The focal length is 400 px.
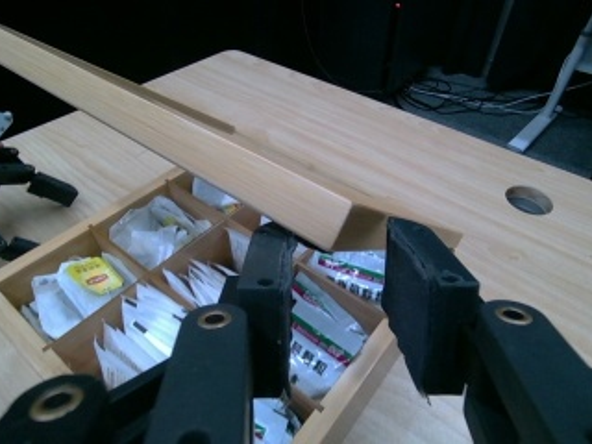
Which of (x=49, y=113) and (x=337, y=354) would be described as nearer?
(x=337, y=354)

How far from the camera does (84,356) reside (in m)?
0.238

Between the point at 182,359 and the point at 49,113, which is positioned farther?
the point at 49,113

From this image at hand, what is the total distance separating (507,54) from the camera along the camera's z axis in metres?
1.912

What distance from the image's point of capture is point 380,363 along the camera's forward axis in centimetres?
25.1

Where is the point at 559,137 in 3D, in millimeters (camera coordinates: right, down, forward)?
(1102, -352, 1646)

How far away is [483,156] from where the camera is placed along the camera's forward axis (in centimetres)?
48.9

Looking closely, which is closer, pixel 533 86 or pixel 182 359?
pixel 182 359

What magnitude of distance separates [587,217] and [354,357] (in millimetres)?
345

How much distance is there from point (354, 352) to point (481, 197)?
11.52 inches

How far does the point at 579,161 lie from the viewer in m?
1.527

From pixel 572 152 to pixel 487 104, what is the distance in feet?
1.478

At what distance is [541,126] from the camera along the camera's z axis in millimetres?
1622

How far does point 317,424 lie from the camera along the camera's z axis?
0.185 meters

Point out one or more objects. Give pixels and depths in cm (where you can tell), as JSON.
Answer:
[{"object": "tea bags", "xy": [89, 278], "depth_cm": 27.3}, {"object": "lid", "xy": [145, 119]}]

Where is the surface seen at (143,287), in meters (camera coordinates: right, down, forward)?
(-0.097, 0.042, 0.256)

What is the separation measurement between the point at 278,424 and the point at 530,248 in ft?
1.002

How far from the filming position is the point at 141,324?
0.795ft
